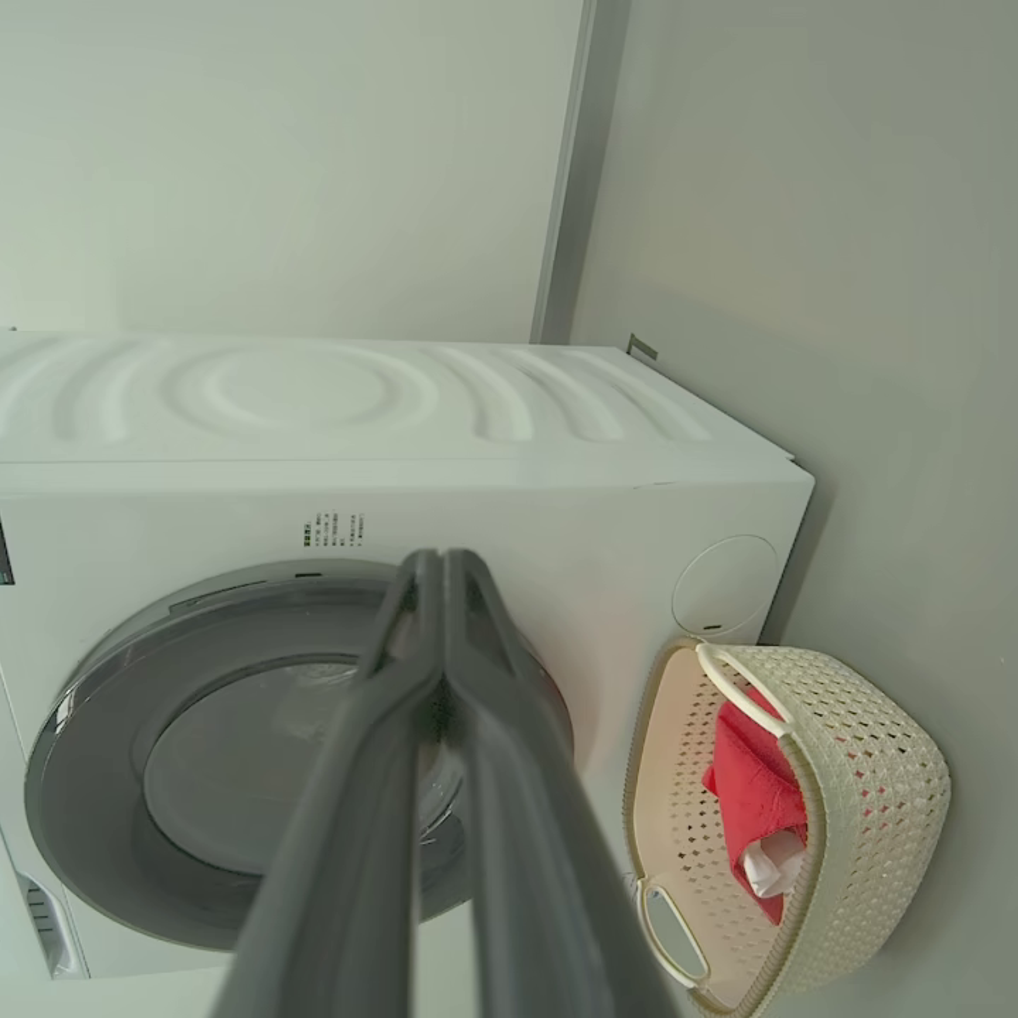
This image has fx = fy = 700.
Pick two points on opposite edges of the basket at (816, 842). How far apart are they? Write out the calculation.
Physical span ~ 23.7 cm
Opposite edges: (625, 806), (928, 863)
Span in pixels = sqrt((928 - 625)**2 + (863 - 806)**2) = 308 px
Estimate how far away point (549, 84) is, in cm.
93.3
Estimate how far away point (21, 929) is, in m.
0.620
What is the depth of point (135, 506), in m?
0.464
